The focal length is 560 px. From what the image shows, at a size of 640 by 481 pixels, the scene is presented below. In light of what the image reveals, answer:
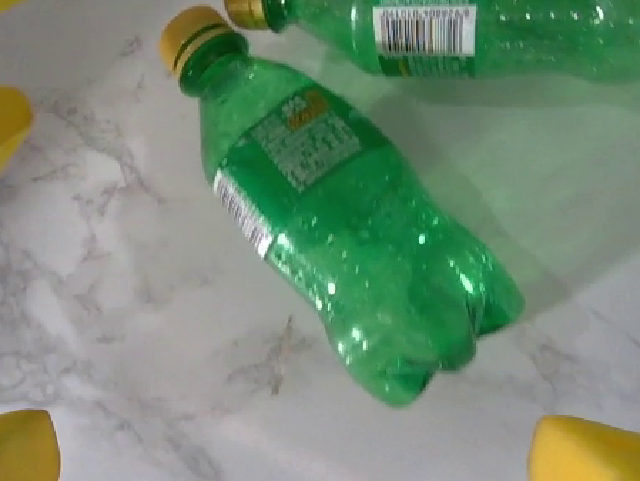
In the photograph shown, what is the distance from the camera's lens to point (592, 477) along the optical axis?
0.078 metres

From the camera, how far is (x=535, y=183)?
21.1 cm

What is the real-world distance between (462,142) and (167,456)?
0.186m

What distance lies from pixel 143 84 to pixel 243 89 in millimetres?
97

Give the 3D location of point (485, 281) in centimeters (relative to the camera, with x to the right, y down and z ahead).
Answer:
(5.0, 1.2, 17.2)

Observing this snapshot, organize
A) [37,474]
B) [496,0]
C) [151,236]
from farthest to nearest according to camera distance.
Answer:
1. [151,236]
2. [496,0]
3. [37,474]

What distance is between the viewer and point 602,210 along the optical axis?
20.5 centimetres

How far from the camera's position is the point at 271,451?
0.237 m

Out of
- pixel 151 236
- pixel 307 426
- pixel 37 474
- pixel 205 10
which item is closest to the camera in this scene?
pixel 37 474

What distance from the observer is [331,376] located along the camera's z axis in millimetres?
231

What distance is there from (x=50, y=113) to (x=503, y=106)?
0.708 feet

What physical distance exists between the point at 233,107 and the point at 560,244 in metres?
0.127

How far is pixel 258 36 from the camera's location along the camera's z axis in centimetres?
24.4

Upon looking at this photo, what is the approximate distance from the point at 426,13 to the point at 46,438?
15.0 cm

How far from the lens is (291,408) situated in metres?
0.235

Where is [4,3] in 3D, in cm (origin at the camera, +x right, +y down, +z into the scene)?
(-7.5, -5.6, 12.7)

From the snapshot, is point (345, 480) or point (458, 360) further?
point (345, 480)

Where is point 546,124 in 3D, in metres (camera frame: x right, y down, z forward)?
(0.084, -0.043, 0.211)

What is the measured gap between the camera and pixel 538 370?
0.209 meters

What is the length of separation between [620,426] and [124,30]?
0.878ft

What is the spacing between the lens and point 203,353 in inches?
9.74

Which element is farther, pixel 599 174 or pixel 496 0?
pixel 599 174

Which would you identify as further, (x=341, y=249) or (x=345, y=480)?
(x=345, y=480)
